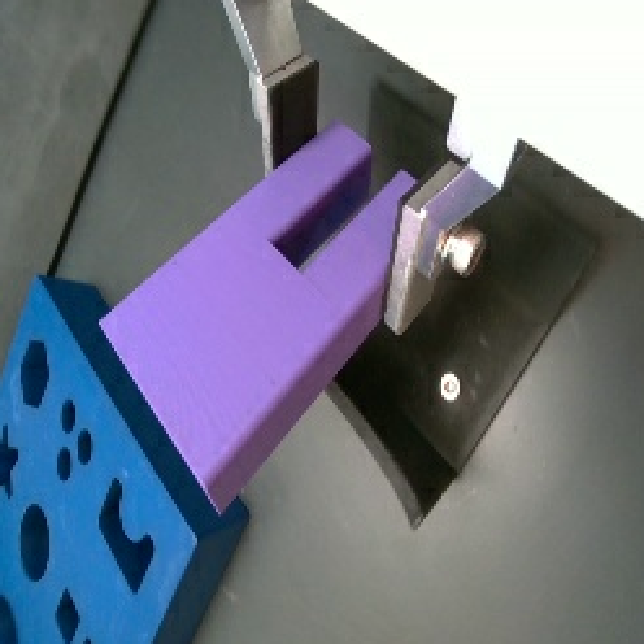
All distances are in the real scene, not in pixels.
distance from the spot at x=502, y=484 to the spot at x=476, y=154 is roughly 6 in
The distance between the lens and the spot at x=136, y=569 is 10 in.
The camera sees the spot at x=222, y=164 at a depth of 12 in.
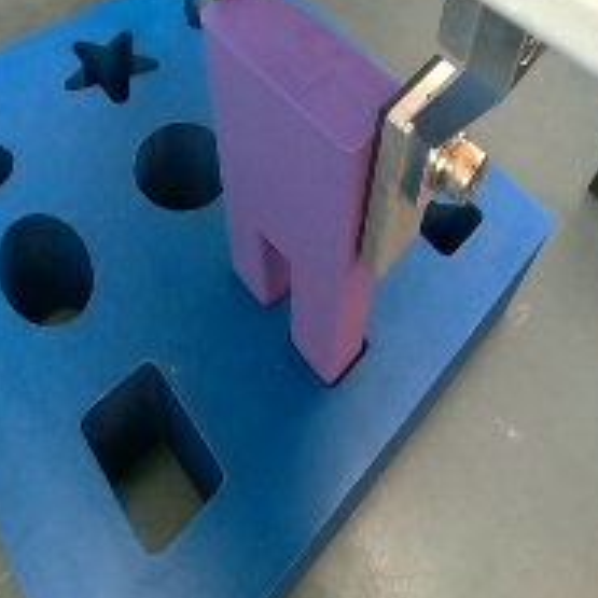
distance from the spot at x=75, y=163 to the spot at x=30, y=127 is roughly 1 in
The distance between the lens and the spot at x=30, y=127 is 9 in.
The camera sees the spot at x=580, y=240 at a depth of 12 in.
